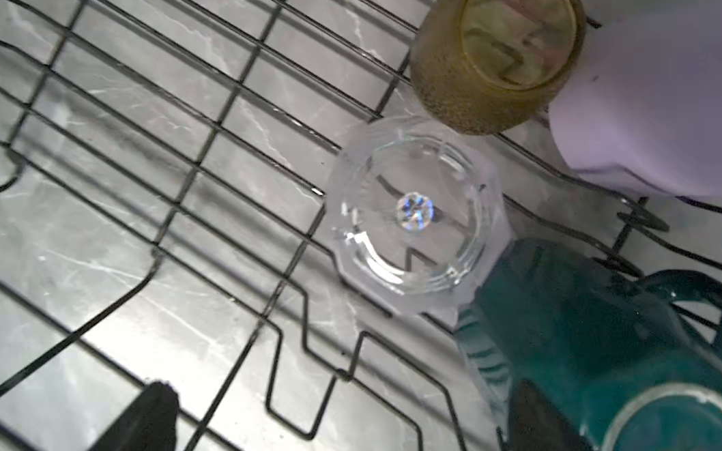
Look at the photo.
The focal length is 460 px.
Q1. How far away from the viewer does the spot at (351, 270) sit?
a: 26.9 cm b: 11.6 cm c: 17.6 cm
A1. c

Q2. Say how far the spot at (113, 389) is from the spot at (273, 271).
a: 4.2 cm b: 22.2 cm c: 7.4 cm d: 12.8 cm
A2. d

Q3. What is the direct line distance between the spot at (634, 170) and the spot at (351, 270)?
a: 13.0 cm b: 5.7 cm c: 8.6 cm
A3. a

Q4. Estimate the real-world distance between the spot at (301, 158) and the spot at (546, 363).
a: 16.9 cm b: 8.5 cm c: 4.3 cm
A4. a

